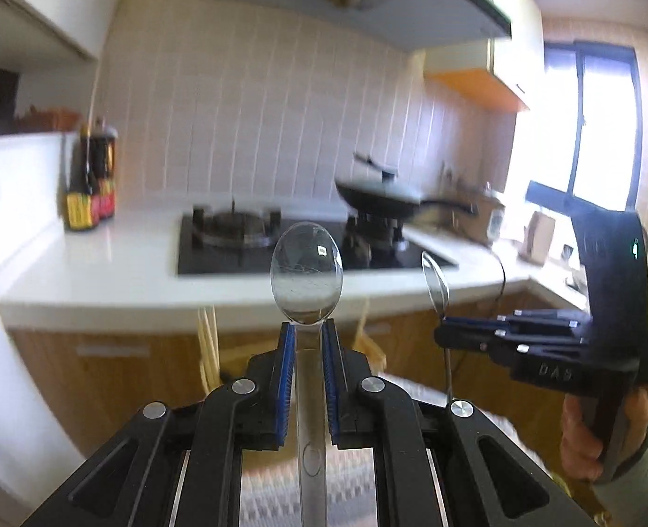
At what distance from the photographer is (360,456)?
0.32 meters

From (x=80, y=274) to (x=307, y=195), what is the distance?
805 millimetres

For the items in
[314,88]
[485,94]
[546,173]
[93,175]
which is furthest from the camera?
[546,173]

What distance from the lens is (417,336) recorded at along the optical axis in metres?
0.69

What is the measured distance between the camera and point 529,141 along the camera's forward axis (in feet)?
3.99

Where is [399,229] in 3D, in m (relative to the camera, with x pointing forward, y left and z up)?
(0.811, -0.218, 0.097)

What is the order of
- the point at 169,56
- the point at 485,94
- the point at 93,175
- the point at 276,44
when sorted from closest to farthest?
the point at 93,175, the point at 169,56, the point at 276,44, the point at 485,94

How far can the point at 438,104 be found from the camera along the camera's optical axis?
1118mm

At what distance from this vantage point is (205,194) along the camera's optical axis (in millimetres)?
878

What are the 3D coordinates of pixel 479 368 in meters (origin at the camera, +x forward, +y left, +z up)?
(0.930, -0.591, -0.395)

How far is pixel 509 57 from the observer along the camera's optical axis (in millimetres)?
736

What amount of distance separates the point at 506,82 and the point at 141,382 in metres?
1.44

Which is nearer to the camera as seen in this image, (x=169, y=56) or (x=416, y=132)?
(x=169, y=56)

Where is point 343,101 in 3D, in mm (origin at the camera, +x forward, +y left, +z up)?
(945, -77, 593)

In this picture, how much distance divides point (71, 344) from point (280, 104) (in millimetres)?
897

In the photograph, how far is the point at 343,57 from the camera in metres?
0.87

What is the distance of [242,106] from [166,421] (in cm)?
95.6

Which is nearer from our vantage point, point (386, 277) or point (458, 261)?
point (386, 277)

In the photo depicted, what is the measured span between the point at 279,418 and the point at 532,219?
4.471 ft

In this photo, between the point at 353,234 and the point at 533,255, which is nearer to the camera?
the point at 353,234

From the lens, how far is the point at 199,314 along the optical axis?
1.292 feet

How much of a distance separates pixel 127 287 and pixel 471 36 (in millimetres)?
1189

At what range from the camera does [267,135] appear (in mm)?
886
